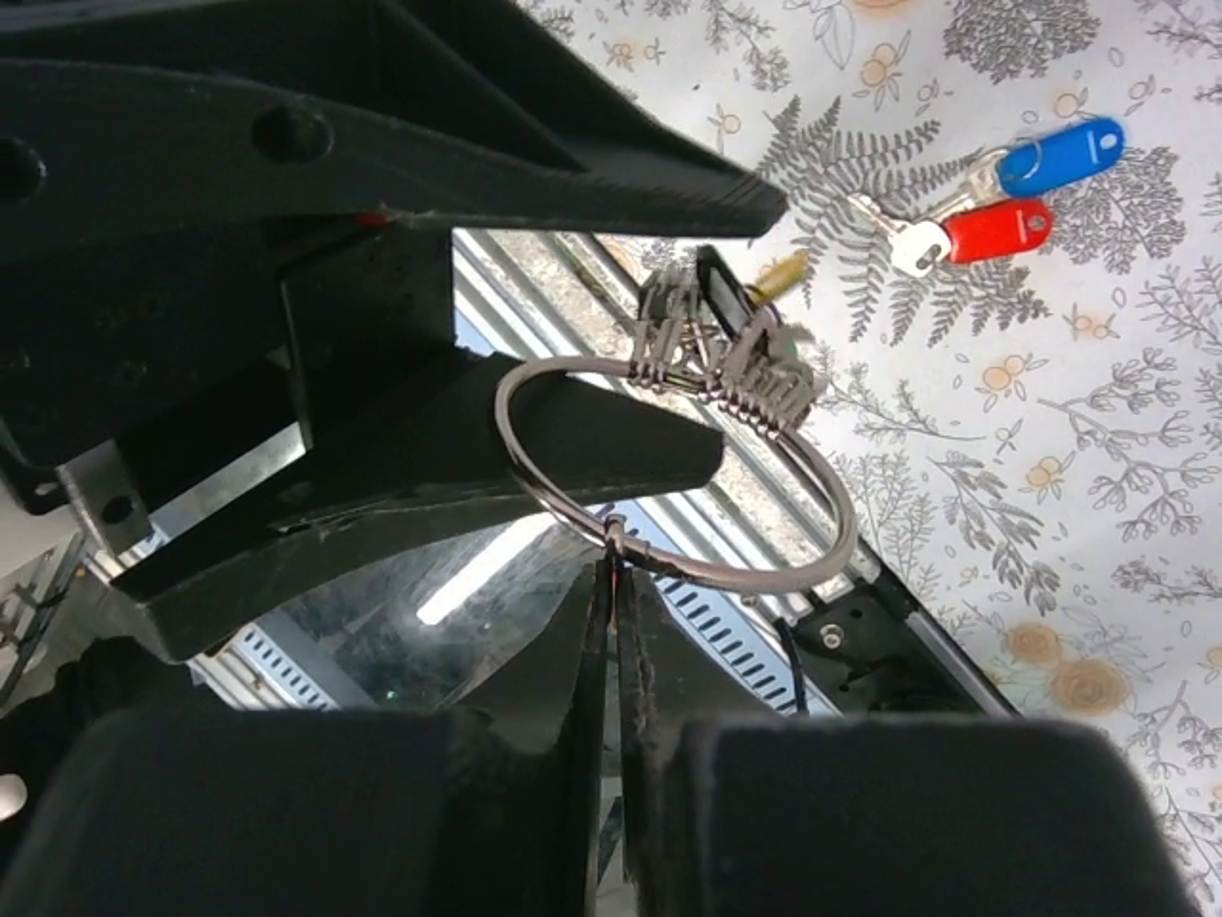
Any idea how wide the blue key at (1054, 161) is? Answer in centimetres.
Approximately 2.2 cm.
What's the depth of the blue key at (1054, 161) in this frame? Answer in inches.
It's roughly 12.4 in from the lens.
